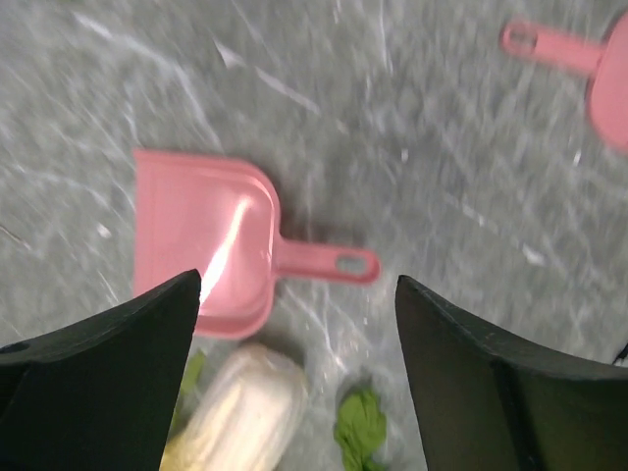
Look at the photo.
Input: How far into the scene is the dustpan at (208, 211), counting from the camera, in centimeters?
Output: 31.7
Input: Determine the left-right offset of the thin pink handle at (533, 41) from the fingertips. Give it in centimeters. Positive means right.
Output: 17.8
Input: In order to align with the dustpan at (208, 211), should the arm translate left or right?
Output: left
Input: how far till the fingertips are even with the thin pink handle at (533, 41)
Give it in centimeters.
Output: 23.4
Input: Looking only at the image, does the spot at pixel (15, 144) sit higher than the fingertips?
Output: yes
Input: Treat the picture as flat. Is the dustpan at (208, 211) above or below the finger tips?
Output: above
